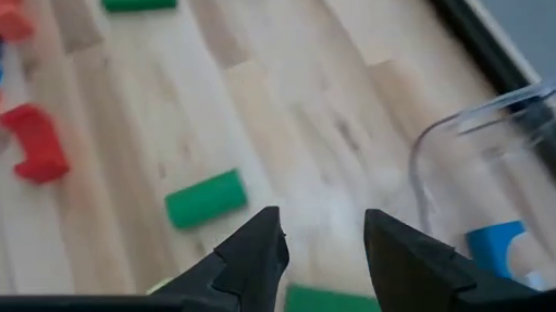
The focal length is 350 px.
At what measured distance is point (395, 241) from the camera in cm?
7.7

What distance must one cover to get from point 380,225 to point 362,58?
281 mm

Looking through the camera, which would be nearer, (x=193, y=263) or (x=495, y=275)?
(x=495, y=275)

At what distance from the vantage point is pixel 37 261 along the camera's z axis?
11.38 inches

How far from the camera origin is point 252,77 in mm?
337

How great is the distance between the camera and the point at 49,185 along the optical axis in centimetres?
31.0

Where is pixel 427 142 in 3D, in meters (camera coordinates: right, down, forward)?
(0.132, -0.012, 0.307)

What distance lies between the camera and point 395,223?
0.090 metres

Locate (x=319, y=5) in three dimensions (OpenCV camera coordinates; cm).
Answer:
(4.3, -15.4, 36.2)

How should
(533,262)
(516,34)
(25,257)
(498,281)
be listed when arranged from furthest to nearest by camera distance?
(516,34) → (25,257) → (533,262) → (498,281)

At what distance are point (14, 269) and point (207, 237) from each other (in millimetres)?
157

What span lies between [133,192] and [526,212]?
33.1 cm

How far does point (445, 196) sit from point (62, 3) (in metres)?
0.423

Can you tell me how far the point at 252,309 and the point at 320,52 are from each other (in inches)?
12.02

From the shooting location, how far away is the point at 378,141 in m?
0.310

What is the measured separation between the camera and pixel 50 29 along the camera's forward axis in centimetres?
36.5

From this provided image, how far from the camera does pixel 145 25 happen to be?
362 millimetres

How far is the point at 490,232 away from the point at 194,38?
1.022 feet

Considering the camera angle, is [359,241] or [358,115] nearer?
[359,241]

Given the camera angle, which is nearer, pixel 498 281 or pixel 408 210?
pixel 498 281

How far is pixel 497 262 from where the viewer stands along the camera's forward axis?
0.787ft

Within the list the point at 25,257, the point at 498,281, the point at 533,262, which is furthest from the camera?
the point at 25,257

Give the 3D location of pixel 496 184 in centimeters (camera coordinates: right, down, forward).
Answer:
(18.6, 2.4, 29.2)
